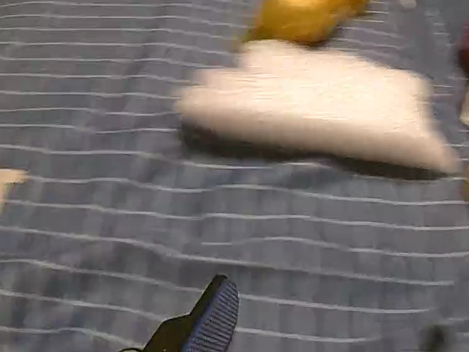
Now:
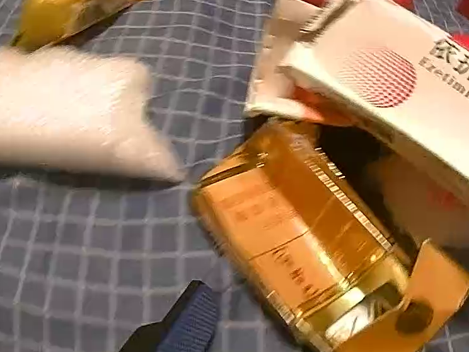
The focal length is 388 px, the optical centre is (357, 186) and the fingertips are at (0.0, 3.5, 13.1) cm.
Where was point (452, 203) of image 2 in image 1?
out of view
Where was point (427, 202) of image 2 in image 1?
out of view
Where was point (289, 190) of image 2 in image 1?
out of view
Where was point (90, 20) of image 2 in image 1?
[328, 30]
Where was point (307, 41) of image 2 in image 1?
out of view
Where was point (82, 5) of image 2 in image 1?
[327, 15]
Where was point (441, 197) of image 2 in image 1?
out of view
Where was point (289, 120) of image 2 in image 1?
out of view
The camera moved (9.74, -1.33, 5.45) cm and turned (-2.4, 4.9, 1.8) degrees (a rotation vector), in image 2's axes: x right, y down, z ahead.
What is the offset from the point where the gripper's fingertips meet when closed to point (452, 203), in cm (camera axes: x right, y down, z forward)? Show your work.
Match in image 1: out of view, so can't triangulate
Depth by eye: about 13.6 cm
Right of the camera = (x - centre x) * depth / focal length = (452 - 357) * 13.6 / 388 = 3.3 cm
Down from the camera = (y - centre y) * depth / focal length = (203 - 186) * 13.6 / 388 = 0.6 cm
Offset = (right, down, depth) - fingertips = (3.3, 0.6, 13.6) - (0.0, 3.5, 13.1) = (3.3, -2.9, 0.5) cm
Between the fingers? no
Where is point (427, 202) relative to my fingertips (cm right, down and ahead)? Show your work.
Match in image 1: out of view, so can't triangulate
Depth by eye: about 14.2 cm
Right of the camera = (x - centre x) * depth / focal length = (427 - 357) * 14.2 / 388 = 2.6 cm
Down from the camera = (y - centre y) * depth / focal length = (202 - 186) * 14.2 / 388 = 0.6 cm
Offset = (right, down, depth) - fingertips = (2.6, 0.6, 14.2) - (0.0, 3.5, 13.1) = (2.6, -2.9, 1.1) cm
Between the fingers? no
